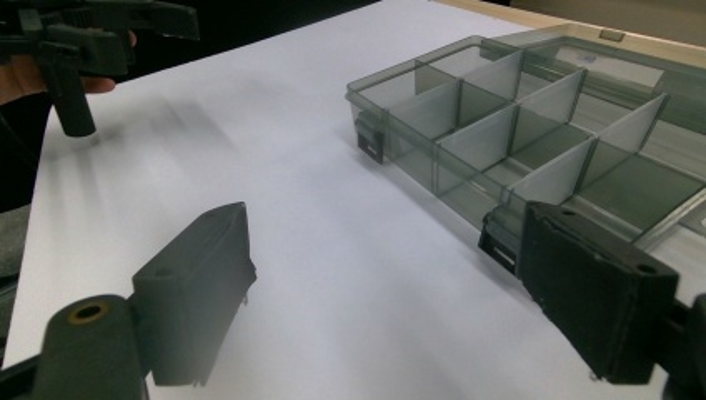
What's the range from the camera to point (x=257, y=17)?
=> 0.752 meters.
What's the range from the camera to point (x=546, y=172)?
=> 0.175 meters.
What's the range from the camera to point (x=658, y=342)?
=> 0.063 meters.
